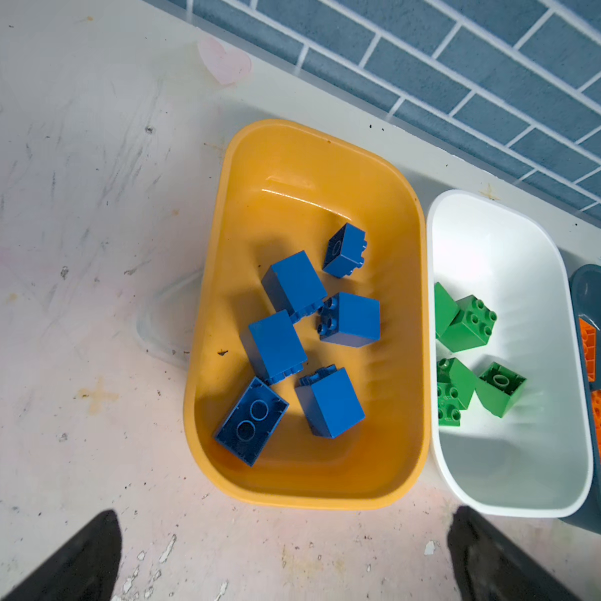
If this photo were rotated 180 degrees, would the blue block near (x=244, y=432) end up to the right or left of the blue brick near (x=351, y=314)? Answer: right
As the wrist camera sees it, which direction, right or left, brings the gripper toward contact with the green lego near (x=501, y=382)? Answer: right
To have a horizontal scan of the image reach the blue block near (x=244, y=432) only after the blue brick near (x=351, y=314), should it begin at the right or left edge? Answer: right
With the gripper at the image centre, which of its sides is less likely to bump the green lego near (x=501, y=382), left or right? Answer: left
